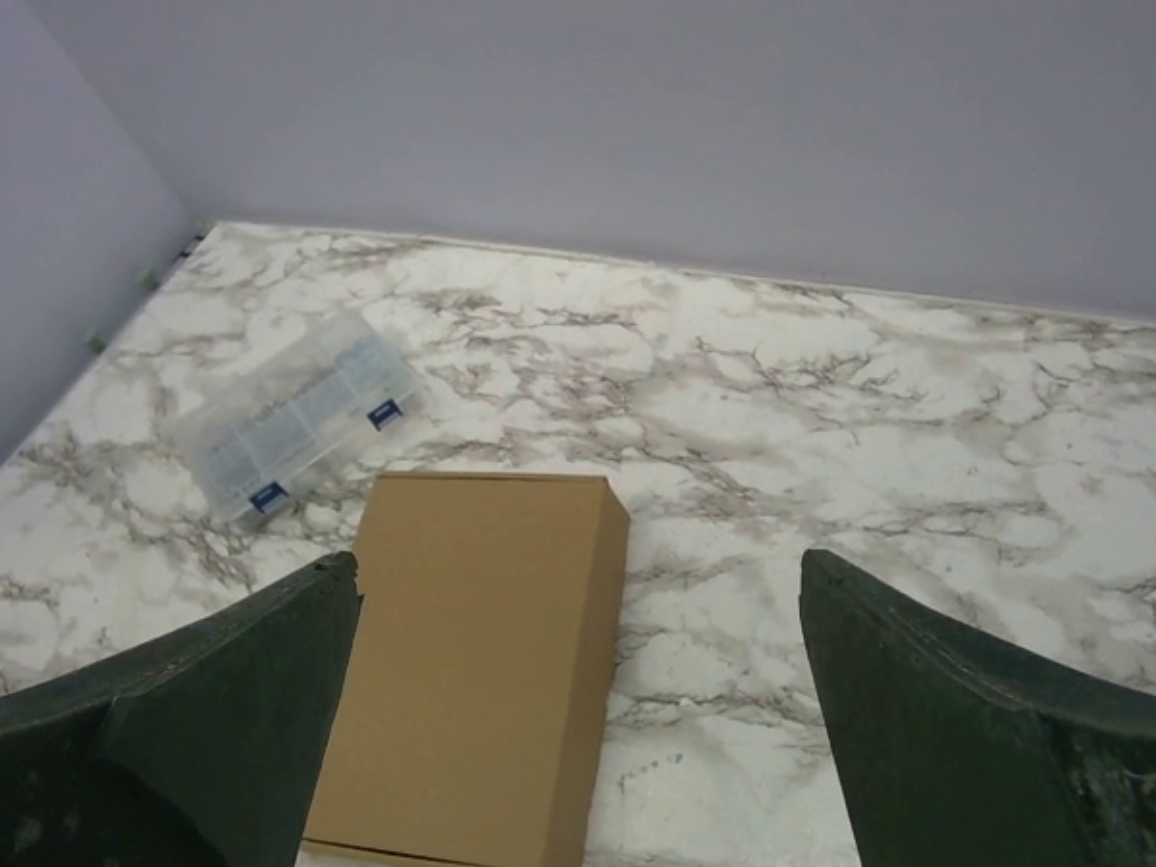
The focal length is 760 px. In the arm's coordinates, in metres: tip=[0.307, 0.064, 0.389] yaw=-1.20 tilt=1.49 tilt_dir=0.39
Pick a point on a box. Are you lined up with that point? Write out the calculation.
Box: at (469, 727)
Going straight down, the gripper lands at: (714, 856)
Gap right in the image ≈ -0.138 m
Gap up in the image ≈ 0.065 m
Image right, in the arm's axes = (cos(yaw), sin(yaw)) = (cos(-1.20), sin(-1.20)) = (0.362, -0.932)
Image up, in the arm's axes = (-sin(yaw), cos(yaw)) = (0.932, 0.362)
Move = gap right × image right + gap up × image up = -0.138 × (0.362, -0.932) + 0.065 × (0.932, 0.362) = (0.011, 0.152) m
New position = tip + move = (0.307, 0.064) + (0.011, 0.152) = (0.318, 0.216) m
Distance to move = √(0.011² + 0.152²) = 0.152 m
Lined up (within 0.02 m)? 0.152 ≥ 0.02, so no
